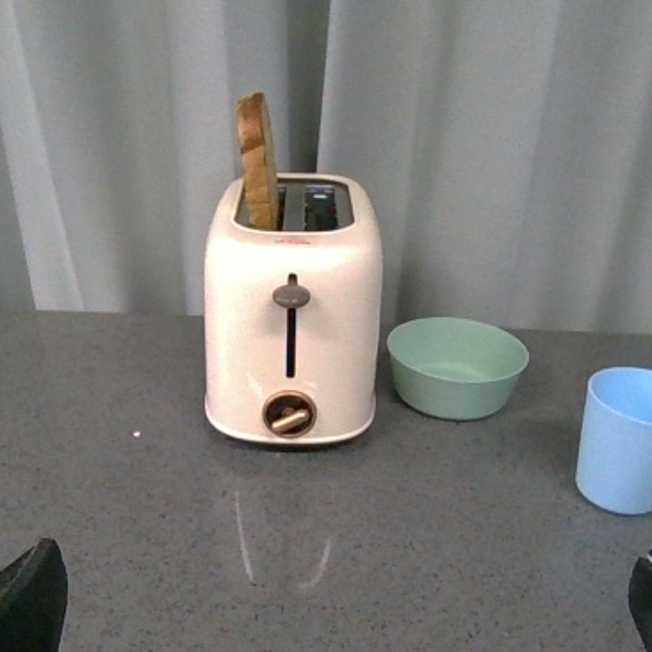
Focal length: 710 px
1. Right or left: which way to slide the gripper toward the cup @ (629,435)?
Right
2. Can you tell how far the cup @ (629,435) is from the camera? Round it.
Around 46 cm
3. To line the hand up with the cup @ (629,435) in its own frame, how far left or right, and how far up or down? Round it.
22 cm to the right, 17 cm down
